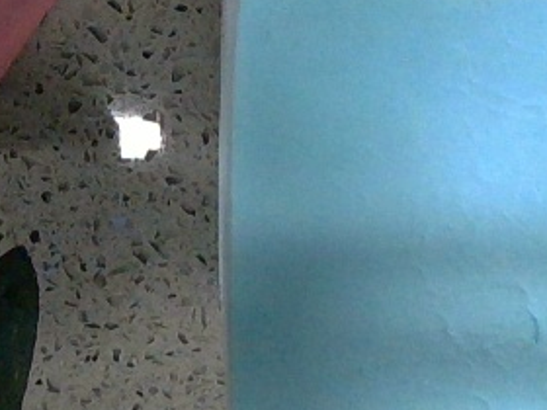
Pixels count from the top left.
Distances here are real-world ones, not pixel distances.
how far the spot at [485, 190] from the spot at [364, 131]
Somewhere around 1.6 cm.

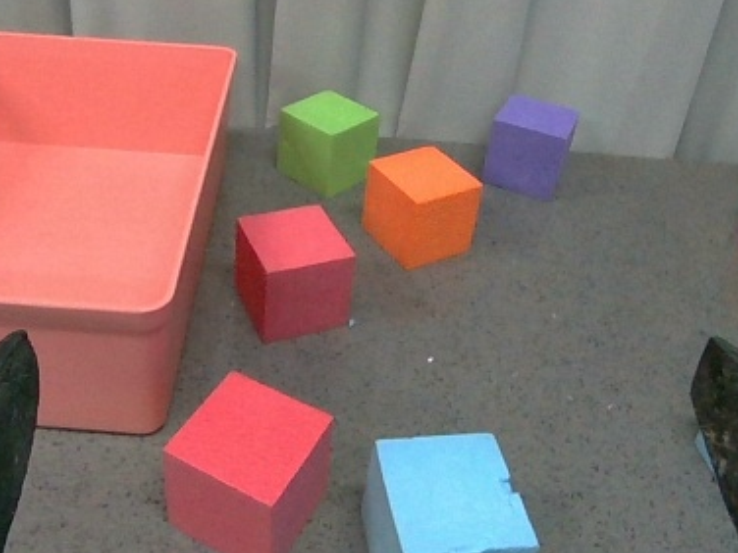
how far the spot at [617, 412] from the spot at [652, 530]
Somewhere around 8.1 cm.

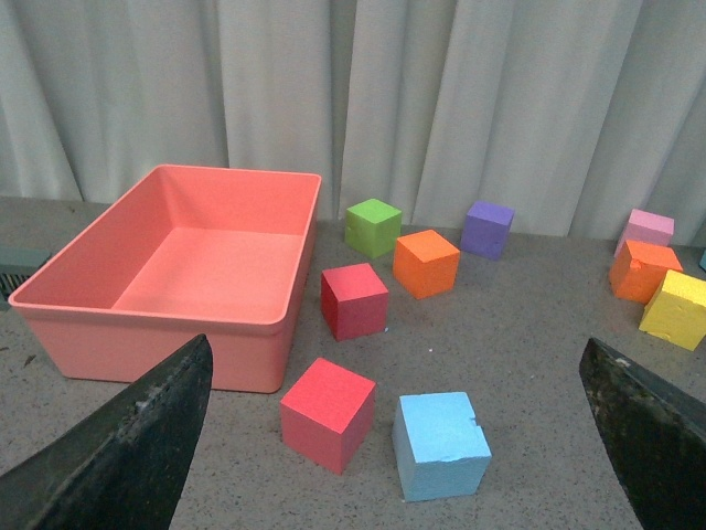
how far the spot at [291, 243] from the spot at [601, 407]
Somewhere around 60.2 cm.

